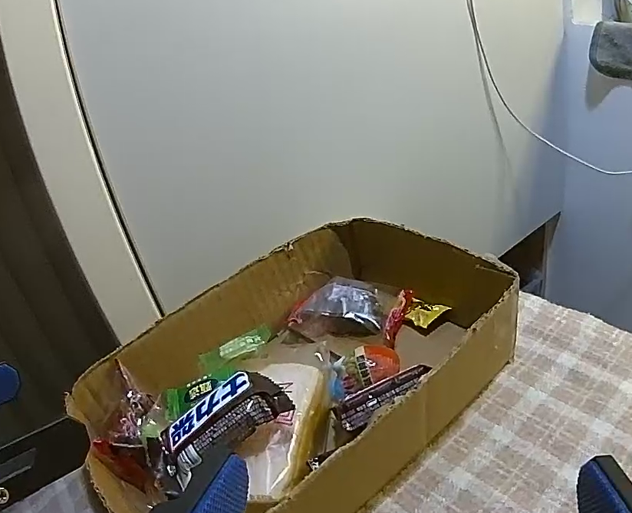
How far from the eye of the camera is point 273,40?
0.340 metres

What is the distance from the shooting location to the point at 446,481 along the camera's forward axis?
226mm

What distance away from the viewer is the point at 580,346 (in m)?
0.280

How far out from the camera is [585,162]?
637 millimetres

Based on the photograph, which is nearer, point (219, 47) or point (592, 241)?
point (219, 47)

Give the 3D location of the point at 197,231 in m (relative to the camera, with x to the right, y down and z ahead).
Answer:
(-0.090, -0.021, 0.353)

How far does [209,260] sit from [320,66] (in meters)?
0.180

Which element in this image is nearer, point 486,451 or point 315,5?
point 486,451

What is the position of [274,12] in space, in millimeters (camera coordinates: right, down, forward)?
(-39, -189, 332)

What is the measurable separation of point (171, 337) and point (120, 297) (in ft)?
0.161

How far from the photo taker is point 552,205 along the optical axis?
683 mm

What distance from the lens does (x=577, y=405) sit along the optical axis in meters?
0.242

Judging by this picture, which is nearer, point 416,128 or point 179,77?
point 179,77

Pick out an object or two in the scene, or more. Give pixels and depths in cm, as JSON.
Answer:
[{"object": "shallow cardboard box", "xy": [468, 346], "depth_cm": 23.3}, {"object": "wrapped sandwich", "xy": [295, 422], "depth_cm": 23.0}, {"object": "white cabinet", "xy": [291, 77], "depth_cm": 36.1}]

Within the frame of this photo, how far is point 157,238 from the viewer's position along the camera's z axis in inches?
13.14

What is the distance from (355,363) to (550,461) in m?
0.131

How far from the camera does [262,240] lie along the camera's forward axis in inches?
15.46

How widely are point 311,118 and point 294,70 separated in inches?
1.77
